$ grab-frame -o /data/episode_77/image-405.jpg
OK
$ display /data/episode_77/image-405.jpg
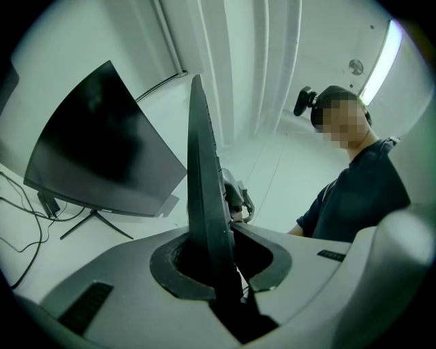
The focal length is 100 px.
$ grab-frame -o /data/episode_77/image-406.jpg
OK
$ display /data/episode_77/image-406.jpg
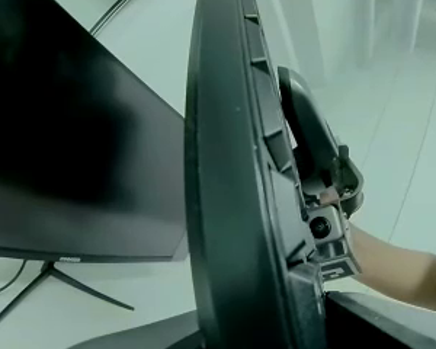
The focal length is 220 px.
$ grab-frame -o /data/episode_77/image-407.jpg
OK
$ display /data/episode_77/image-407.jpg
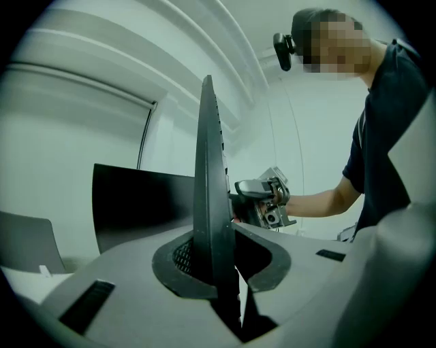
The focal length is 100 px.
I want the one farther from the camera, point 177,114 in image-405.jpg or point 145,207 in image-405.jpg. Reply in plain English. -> I'd go with point 177,114 in image-405.jpg.
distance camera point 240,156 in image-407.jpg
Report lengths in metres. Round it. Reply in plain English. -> The camera is 1.33 m from point 240,156 in image-407.jpg.
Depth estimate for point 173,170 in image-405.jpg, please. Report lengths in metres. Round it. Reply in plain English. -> Approximately 0.52 m.
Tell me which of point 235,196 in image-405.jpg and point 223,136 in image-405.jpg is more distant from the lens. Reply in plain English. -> point 223,136 in image-405.jpg
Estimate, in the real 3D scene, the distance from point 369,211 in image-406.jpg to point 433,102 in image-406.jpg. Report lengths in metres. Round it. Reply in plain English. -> Just about 0.85 m.
